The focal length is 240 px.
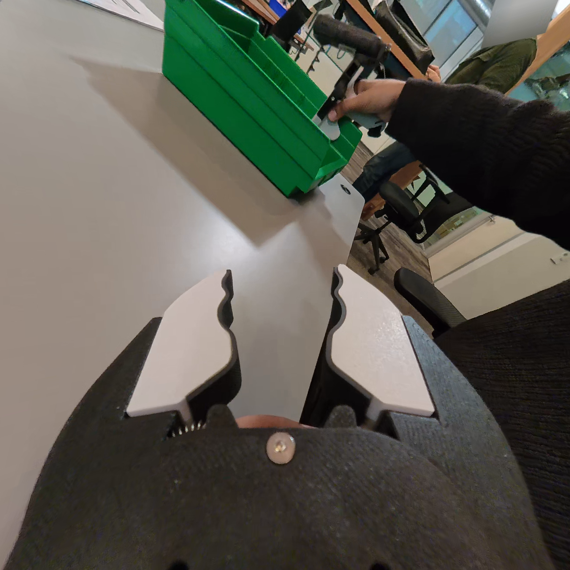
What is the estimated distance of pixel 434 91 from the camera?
36.3 cm

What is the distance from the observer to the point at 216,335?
0.082 meters

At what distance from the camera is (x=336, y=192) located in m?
0.542

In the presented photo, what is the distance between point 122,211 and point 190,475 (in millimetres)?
206

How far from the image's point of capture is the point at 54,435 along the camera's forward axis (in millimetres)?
107

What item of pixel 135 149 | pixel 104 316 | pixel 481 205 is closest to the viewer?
pixel 104 316

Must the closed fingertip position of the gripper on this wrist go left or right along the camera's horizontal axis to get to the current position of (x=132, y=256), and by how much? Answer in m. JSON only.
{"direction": "left", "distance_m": 0.110}

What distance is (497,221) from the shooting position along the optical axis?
3.016m

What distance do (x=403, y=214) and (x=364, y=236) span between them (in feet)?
1.262

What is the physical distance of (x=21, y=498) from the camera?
3.67 inches

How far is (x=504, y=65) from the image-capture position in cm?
132.5

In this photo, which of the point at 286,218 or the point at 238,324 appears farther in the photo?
the point at 286,218

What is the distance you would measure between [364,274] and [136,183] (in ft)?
6.733

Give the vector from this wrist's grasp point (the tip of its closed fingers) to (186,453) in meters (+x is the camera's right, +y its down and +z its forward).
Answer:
(-0.019, 0.044, -0.095)

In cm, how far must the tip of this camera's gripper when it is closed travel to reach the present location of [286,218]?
21.3

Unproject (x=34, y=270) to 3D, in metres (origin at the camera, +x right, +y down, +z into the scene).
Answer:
(-0.142, -0.009, 0.136)

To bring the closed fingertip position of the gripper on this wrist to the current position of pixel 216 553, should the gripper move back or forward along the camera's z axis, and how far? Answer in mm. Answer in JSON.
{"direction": "back", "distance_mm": 106}

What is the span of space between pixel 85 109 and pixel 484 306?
3.401 meters

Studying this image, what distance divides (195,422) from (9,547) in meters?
0.096

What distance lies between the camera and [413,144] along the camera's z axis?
404mm

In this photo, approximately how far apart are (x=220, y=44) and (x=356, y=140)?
0.922 ft

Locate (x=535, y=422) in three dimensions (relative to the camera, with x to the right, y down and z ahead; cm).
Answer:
(19.0, 10.4, 18.2)

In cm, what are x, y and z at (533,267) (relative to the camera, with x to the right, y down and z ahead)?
(246.5, -17.2, 236.8)

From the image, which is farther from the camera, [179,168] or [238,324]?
[179,168]

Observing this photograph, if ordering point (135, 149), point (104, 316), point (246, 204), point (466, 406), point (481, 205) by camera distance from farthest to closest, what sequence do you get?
1. point (481, 205)
2. point (246, 204)
3. point (135, 149)
4. point (104, 316)
5. point (466, 406)

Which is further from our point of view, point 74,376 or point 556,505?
point 556,505

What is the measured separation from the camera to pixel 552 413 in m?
0.178
